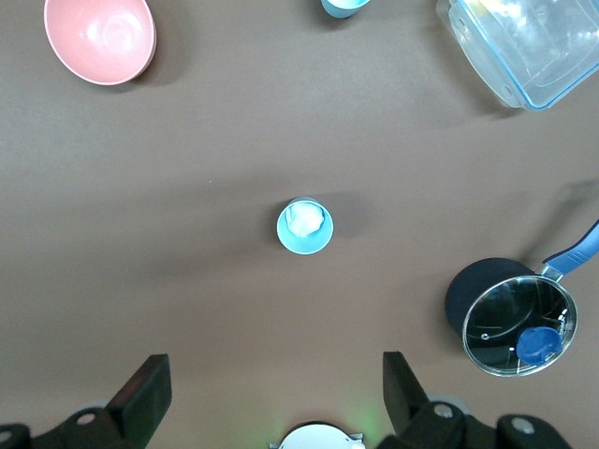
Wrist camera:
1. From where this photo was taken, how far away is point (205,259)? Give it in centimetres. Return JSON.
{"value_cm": 60}
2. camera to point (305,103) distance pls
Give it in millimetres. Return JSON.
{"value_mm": 529}
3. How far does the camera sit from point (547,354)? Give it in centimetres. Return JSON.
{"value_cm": 50}
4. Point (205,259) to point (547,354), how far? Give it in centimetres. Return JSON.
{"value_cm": 53}
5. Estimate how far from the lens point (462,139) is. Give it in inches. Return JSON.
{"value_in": 21}
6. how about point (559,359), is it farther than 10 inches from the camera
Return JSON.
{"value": true}
